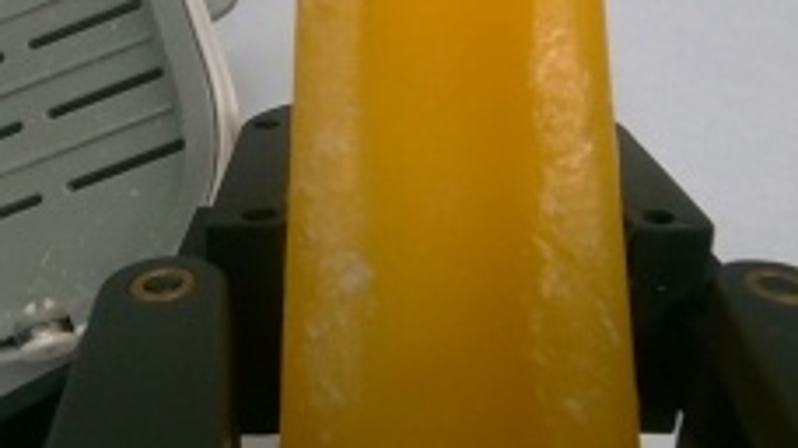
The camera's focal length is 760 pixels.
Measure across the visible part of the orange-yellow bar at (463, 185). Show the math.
Physical size ≈ 3.3 cm
Edges: (295, 185), (617, 185)
Apparent size = 617 - 295 = 322 px
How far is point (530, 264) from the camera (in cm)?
7.3
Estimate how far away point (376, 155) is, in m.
0.08
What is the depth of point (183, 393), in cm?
6.3
